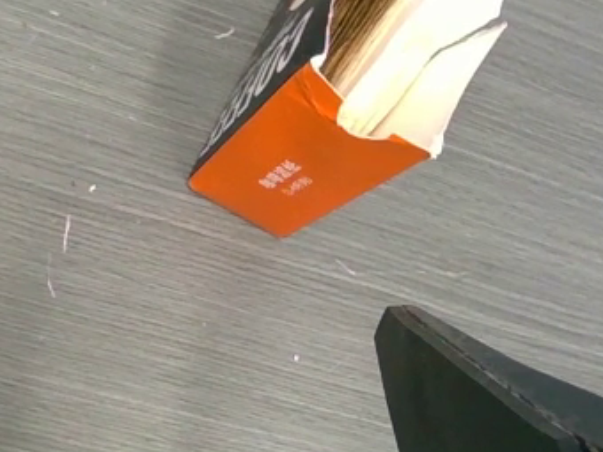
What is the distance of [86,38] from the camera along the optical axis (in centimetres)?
36.5

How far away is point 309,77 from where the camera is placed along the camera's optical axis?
259 mm

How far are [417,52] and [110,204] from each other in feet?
0.507

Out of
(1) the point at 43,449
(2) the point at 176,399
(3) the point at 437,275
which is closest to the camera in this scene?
(1) the point at 43,449

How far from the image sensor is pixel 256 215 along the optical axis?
35.7 cm

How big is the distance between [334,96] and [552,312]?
0.233 metres

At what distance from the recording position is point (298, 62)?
264mm

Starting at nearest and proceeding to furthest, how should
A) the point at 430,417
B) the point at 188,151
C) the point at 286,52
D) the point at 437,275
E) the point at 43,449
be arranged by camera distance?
the point at 430,417 → the point at 286,52 → the point at 43,449 → the point at 188,151 → the point at 437,275

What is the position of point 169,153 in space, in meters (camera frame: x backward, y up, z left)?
(-0.367, 0.035, 0.064)

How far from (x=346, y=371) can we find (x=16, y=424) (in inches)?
6.16

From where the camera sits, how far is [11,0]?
35.3cm

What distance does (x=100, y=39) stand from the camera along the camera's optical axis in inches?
14.47

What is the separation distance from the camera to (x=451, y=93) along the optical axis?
27.3 cm

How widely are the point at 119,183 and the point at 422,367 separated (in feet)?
0.816

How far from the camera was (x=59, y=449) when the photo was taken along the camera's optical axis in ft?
1.020

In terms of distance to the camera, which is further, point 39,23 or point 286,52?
point 39,23

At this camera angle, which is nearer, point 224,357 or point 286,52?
point 286,52

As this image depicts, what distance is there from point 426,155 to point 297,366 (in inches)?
5.58

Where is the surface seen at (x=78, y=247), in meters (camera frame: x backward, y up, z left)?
(-0.336, -0.010, 0.101)

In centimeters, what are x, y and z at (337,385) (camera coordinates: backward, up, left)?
(-37.2, -7.6, -1.6)

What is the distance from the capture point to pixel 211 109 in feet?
1.256

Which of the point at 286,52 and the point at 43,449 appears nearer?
the point at 286,52

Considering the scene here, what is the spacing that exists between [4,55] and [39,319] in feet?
0.416
